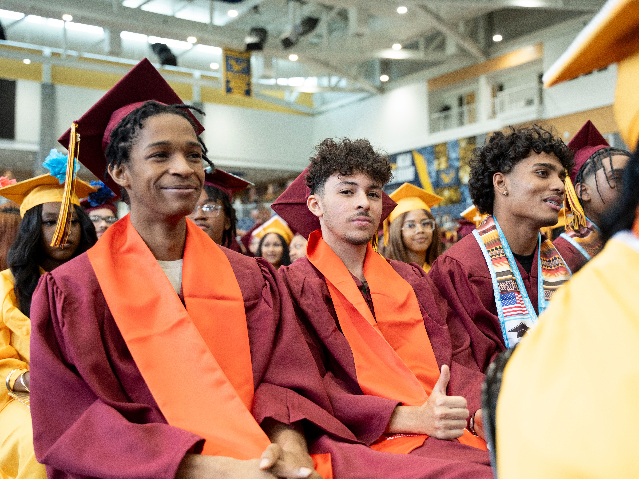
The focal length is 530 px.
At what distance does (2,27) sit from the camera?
14.3m

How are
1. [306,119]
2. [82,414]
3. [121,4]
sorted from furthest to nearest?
[306,119] → [121,4] → [82,414]

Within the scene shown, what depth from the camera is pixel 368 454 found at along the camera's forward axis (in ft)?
5.98

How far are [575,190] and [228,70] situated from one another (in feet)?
39.4

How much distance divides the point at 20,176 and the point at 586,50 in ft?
76.1

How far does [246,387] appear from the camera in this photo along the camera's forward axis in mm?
1915

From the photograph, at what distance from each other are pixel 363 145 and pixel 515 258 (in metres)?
1.07

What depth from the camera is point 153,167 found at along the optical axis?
79.3 inches

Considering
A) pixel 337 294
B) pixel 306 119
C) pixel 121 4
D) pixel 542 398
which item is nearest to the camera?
pixel 542 398

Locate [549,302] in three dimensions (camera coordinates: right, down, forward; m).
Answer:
(1.17, 0.32, 2.68)

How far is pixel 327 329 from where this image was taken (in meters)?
2.28

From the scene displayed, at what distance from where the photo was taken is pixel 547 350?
819 mm

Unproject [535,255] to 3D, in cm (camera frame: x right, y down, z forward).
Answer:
(121, 9, 295)

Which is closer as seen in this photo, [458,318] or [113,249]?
[113,249]

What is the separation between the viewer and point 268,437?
5.93 ft

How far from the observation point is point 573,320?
0.81 meters

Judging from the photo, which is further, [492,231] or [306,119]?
[306,119]

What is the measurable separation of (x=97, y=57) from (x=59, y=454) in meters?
18.7

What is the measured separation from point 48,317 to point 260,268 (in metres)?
0.85

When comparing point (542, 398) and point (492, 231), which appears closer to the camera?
point (542, 398)

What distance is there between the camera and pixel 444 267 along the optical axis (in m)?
2.85

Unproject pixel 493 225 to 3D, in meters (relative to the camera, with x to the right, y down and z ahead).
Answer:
(1.00, -0.08, 3.03)

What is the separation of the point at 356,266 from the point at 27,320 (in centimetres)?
177
